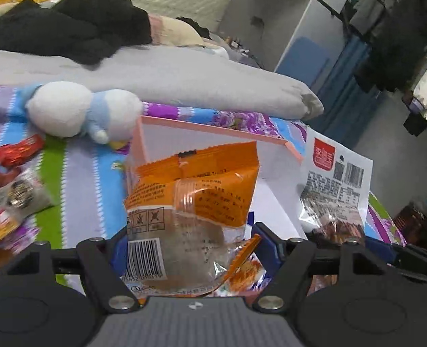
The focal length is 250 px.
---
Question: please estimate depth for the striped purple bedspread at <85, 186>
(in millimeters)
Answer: approx. 379 millimeters

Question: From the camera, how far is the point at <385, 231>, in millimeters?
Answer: approx. 663 millimeters

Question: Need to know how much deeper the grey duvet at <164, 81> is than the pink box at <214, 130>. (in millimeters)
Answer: approx. 204 millimeters

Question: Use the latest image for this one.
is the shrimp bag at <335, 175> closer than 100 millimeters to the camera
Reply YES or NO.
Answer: NO

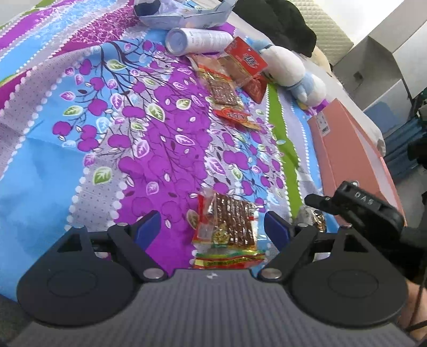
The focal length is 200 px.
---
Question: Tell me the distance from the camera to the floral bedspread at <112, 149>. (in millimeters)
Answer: approx. 171 millimeters

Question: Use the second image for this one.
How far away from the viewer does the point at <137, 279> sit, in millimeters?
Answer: approx. 59 millimeters

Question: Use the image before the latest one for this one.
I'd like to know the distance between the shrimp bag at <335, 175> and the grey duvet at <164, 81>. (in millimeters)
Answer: approx. 570 millimeters

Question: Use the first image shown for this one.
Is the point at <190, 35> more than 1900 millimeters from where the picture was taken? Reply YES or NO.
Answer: NO

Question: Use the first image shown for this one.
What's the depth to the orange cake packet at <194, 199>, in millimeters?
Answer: approx. 122 millimeters

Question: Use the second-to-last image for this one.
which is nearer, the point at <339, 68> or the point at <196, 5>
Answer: the point at <196, 5>

